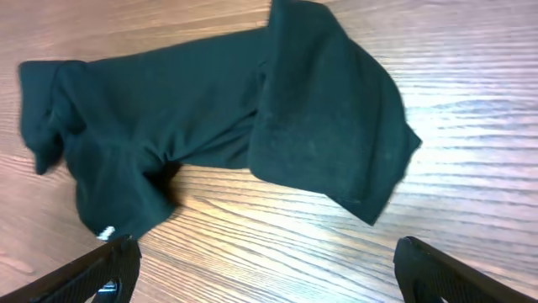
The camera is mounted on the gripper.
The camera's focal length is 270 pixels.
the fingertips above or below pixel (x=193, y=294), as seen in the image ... above
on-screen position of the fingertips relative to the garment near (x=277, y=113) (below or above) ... below
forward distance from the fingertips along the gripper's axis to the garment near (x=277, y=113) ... 0.160 meters
